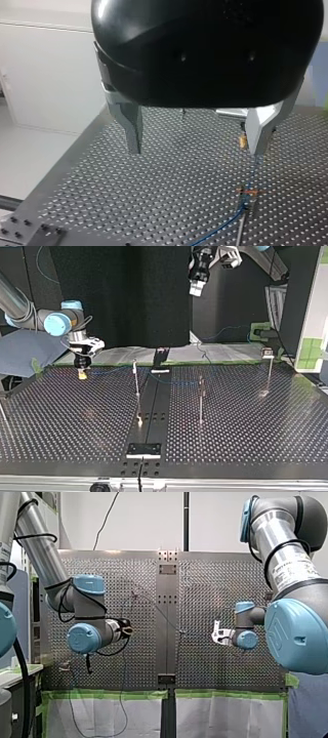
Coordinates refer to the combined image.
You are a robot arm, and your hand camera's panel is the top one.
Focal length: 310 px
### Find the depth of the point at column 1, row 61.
73.9 inches

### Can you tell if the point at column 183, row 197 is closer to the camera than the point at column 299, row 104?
Yes

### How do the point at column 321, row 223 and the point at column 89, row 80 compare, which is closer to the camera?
The point at column 321, row 223

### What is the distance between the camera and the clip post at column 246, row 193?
27.0 inches

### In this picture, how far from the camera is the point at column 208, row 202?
26.4 inches

